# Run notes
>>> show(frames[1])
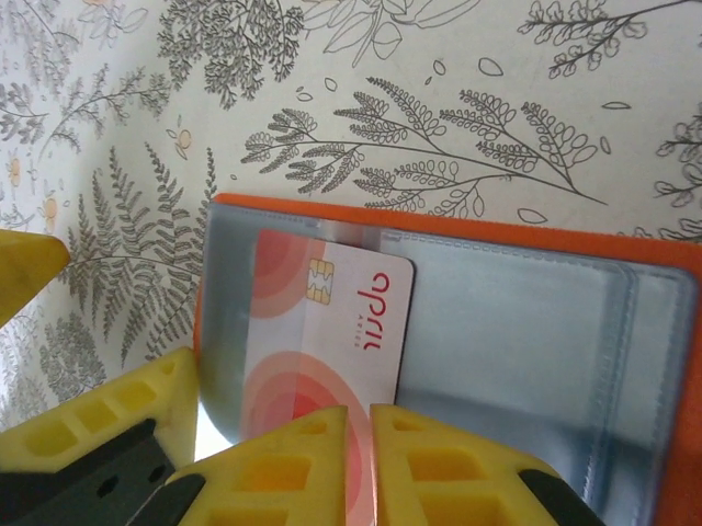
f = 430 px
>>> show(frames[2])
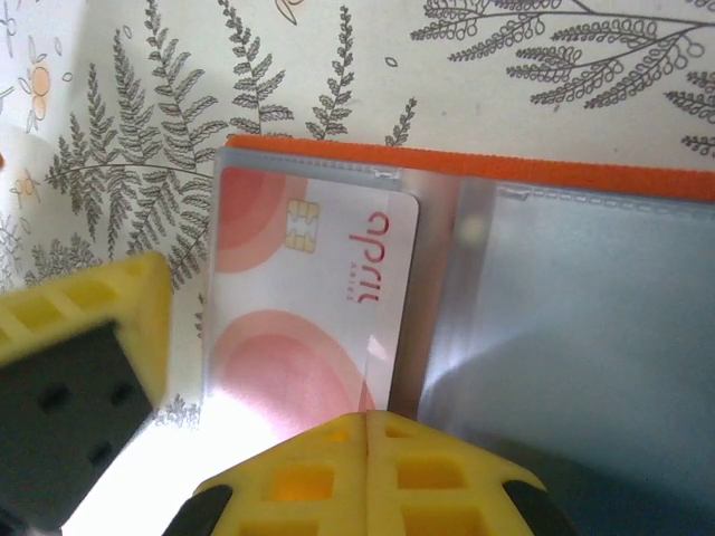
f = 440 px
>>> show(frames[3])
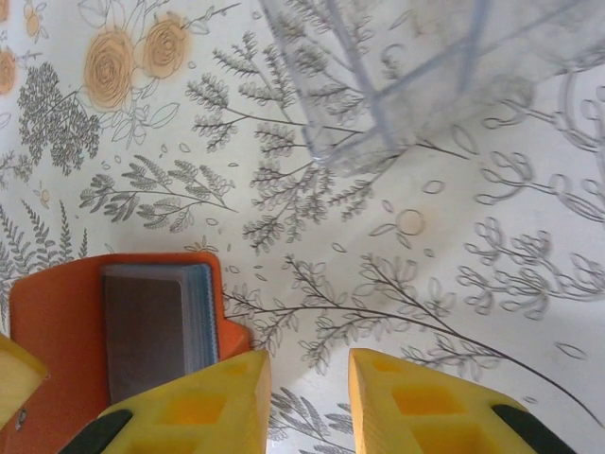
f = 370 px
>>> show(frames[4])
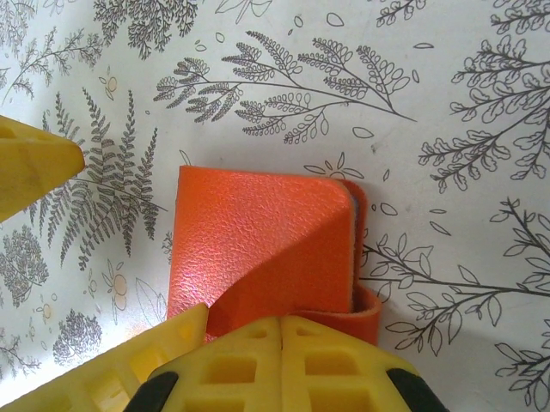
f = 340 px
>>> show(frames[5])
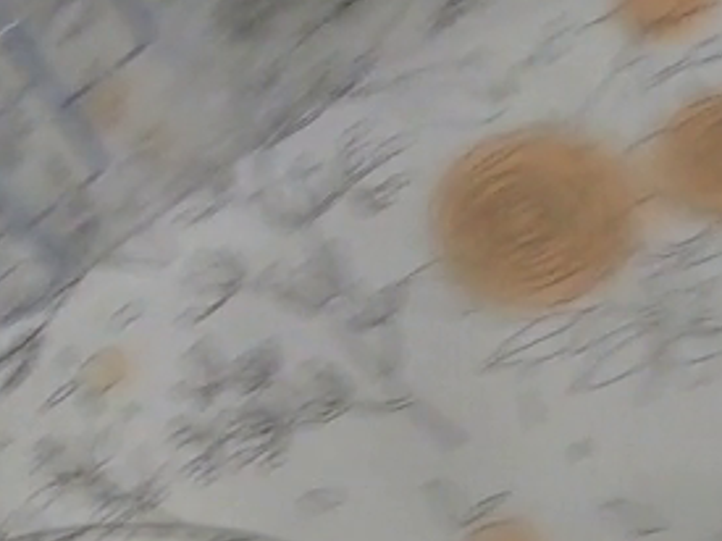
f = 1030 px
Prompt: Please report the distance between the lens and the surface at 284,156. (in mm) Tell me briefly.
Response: Approximately 226 mm.

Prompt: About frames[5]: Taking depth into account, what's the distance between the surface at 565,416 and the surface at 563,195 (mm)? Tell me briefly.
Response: About 44 mm.

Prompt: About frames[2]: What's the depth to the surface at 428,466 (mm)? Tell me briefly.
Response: Looks like 71 mm.

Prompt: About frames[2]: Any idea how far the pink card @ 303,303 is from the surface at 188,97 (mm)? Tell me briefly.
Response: Around 74 mm, point to point.

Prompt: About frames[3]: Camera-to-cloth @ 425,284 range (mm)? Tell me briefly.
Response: Roughly 124 mm from the viewpoint.

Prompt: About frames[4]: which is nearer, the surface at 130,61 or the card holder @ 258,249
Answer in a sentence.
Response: The card holder @ 258,249 is in front.

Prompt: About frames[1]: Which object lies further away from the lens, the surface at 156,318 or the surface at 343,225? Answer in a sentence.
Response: The surface at 156,318 is more distant.

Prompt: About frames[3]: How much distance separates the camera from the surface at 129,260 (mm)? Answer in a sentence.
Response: It's roughly 184 mm from the lens.

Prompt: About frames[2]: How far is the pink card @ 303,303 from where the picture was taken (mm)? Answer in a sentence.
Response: I'd say 102 mm.

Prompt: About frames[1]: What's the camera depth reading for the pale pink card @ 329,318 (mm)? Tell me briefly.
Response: About 123 mm.

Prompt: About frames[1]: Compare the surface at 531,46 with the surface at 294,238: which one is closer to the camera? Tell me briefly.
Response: The surface at 531,46.

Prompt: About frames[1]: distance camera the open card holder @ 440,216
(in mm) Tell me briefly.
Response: 109 mm.

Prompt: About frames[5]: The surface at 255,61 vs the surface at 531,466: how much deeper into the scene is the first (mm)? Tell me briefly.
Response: Just about 48 mm.

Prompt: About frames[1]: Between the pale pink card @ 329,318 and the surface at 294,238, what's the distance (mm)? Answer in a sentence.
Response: I get 27 mm.

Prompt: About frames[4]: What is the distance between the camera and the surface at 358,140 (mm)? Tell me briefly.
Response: About 99 mm.

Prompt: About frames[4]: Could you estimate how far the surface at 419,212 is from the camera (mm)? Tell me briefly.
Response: 90 mm, roughly.

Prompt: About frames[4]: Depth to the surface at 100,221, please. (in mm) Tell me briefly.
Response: 173 mm from the camera.

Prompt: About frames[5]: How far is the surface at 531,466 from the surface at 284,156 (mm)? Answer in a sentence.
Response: They're about 86 mm apart.

